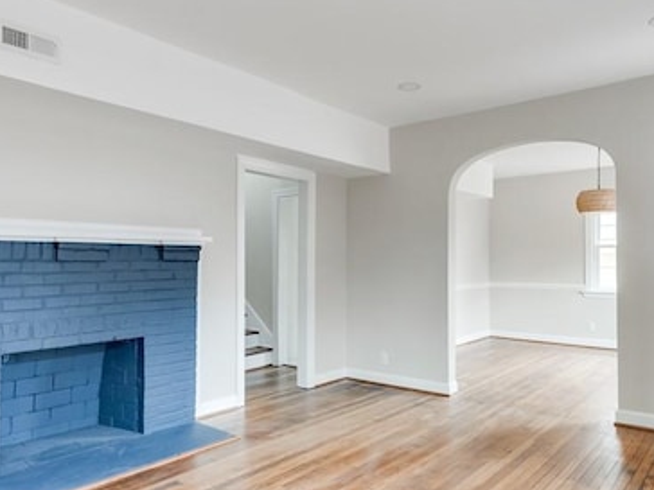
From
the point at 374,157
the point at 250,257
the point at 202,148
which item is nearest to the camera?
the point at 202,148

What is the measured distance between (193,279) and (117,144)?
3.66 feet

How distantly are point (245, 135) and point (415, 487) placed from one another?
266 centimetres

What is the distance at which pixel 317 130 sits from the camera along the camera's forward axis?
4.65 metres

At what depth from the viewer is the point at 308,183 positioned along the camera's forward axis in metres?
5.46

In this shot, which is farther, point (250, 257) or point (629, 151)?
point (250, 257)

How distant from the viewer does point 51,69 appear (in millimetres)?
2966

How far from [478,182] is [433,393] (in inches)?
157

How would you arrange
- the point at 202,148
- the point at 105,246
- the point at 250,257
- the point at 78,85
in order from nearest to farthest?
1. the point at 78,85
2. the point at 105,246
3. the point at 202,148
4. the point at 250,257

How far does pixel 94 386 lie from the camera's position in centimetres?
402

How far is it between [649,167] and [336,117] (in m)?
2.60

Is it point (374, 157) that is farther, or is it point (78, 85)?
point (374, 157)

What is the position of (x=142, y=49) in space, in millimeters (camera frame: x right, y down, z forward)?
(-1124, -1203, 3383)

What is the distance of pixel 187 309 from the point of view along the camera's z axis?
4141 mm

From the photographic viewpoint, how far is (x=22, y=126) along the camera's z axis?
3.44 m

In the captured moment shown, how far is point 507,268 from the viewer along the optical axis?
8.85m

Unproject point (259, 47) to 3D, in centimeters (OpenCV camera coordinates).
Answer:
(-43, -129, 356)

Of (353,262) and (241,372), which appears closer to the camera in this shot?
(241,372)

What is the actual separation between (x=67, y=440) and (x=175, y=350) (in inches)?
35.2

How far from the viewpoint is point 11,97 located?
320 centimetres

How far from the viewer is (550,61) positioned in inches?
145

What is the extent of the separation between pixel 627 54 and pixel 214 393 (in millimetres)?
4028

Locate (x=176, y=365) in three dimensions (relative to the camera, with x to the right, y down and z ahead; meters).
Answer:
(-1.12, 0.91, 4.05)
